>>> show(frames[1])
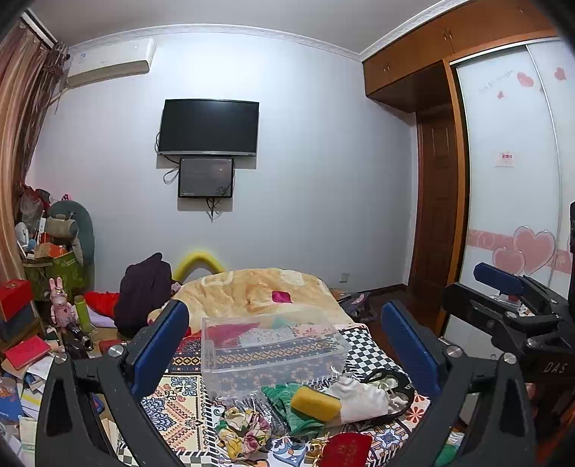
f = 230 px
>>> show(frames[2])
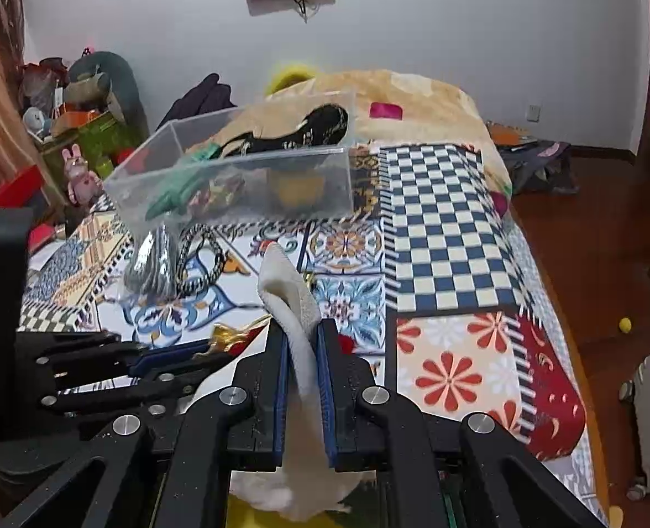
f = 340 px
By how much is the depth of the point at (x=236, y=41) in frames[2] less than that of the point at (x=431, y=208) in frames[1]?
64.0 centimetres
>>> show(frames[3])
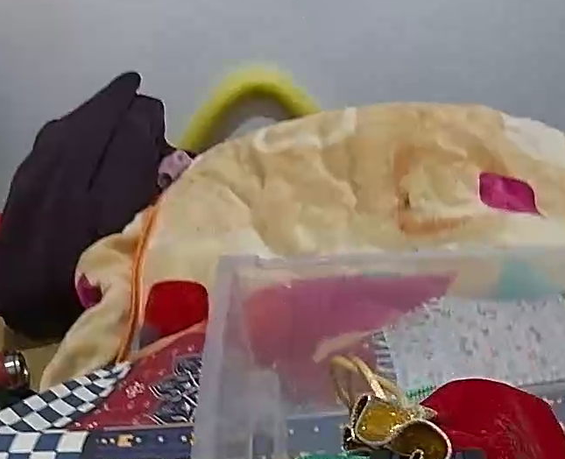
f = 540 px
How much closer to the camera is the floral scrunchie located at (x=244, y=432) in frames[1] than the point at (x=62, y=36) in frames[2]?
105.0 centimetres
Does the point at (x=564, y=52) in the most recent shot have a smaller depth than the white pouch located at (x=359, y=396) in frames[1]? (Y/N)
N
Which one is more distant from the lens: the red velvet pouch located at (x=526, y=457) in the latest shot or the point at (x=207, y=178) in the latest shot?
The point at (x=207, y=178) in the latest shot
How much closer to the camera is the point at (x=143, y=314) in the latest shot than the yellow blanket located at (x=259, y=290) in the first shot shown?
41.8 centimetres
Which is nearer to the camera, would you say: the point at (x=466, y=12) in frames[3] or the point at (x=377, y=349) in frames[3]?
The point at (x=377, y=349) in frames[3]
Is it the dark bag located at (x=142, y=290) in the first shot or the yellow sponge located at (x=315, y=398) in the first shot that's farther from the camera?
The dark bag
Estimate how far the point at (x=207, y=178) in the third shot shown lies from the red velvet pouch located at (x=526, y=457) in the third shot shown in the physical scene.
68.1 centimetres
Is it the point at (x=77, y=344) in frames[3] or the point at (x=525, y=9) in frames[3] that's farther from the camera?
The point at (x=525, y=9) in frames[3]
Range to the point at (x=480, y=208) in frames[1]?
102.5 centimetres
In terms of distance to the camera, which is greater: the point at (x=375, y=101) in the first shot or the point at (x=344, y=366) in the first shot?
The point at (x=375, y=101) in the first shot
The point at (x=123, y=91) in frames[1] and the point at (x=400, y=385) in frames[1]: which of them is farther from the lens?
The point at (x=123, y=91) in frames[1]
